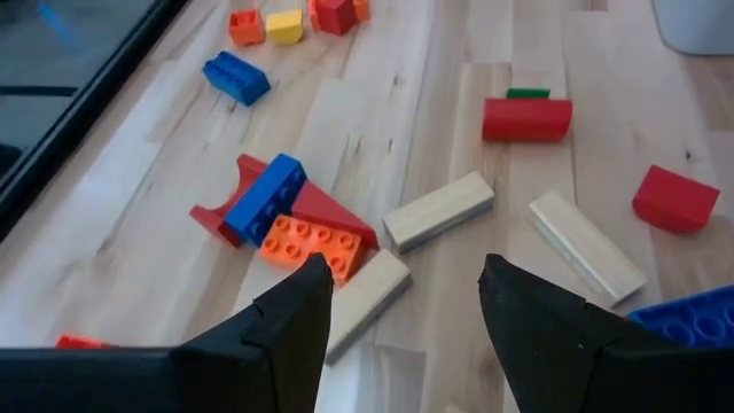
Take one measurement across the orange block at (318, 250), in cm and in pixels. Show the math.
True size ≈ 6.7 cm
Edges: (268, 233), (358, 264)
Size in the image = √((358 - 268)² + (264 - 233)²) = 95 px
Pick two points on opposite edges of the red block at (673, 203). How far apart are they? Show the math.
True size ≈ 3.4 cm
Edges: (664, 228), (683, 177)
Size in the image = √((683 - 664)² + (228 - 177)²) = 54 px
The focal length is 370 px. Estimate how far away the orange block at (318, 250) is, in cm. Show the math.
Depth = focal length · true size / size in the image = 370 · 6.7 / 95 = 26.1 cm
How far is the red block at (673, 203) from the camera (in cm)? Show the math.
Depth = focal length · true size / size in the image = 370 · 3.4 / 54 = 23.3 cm
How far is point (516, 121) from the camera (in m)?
0.273
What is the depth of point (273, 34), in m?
0.392
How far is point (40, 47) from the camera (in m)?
2.289
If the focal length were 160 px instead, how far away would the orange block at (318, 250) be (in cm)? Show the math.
Depth = focal length · true size / size in the image = 160 · 6.7 / 95 = 11.3 cm
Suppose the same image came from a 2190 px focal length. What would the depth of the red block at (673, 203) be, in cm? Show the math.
Depth = focal length · true size / size in the image = 2190 · 3.4 / 54 = 137.9 cm
